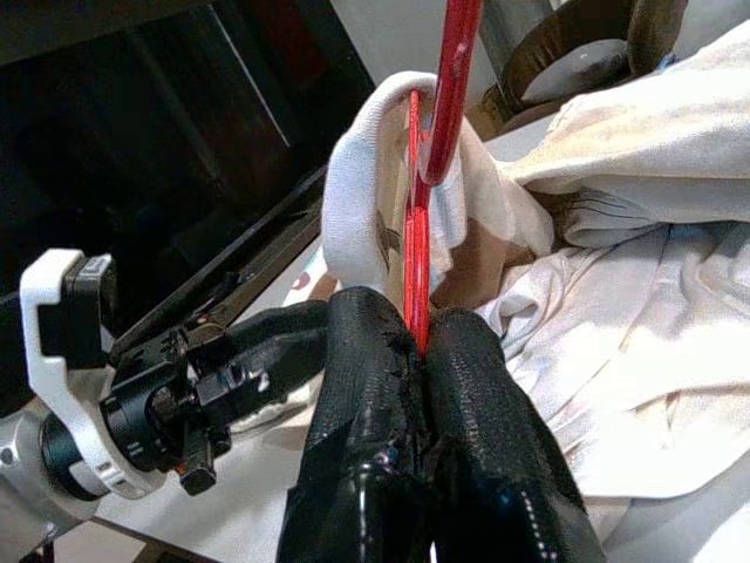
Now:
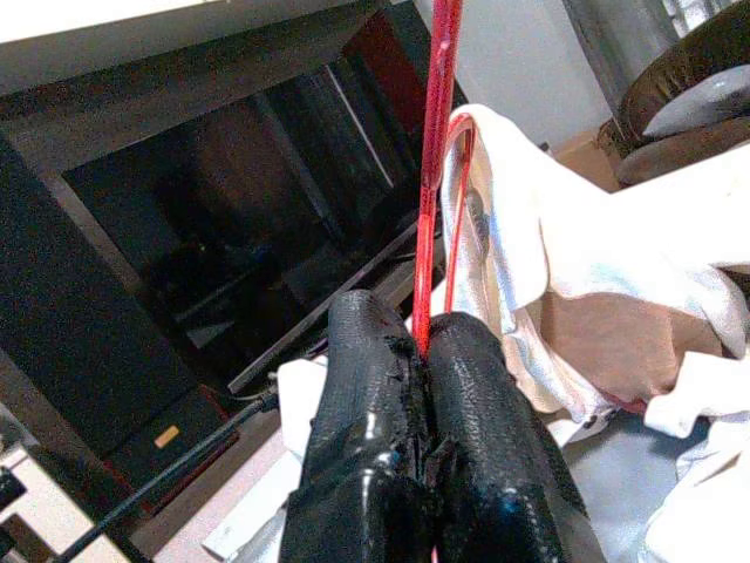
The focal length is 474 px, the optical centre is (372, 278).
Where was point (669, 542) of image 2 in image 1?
hidden
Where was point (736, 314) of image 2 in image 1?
[546, 228]
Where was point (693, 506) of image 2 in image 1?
hidden
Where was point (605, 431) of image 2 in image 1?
hidden
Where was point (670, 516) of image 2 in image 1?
hidden
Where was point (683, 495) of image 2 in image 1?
hidden
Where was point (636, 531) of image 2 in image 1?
hidden
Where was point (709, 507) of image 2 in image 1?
hidden
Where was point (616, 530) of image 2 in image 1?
hidden
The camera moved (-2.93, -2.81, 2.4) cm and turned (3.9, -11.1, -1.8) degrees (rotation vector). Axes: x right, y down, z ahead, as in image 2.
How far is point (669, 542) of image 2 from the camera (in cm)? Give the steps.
In image 1: hidden, so can't triangulate
Estimated depth ~ 20.8 cm
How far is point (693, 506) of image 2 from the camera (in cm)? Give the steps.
In image 1: hidden, so can't triangulate
Estimated depth ~ 21.4 cm
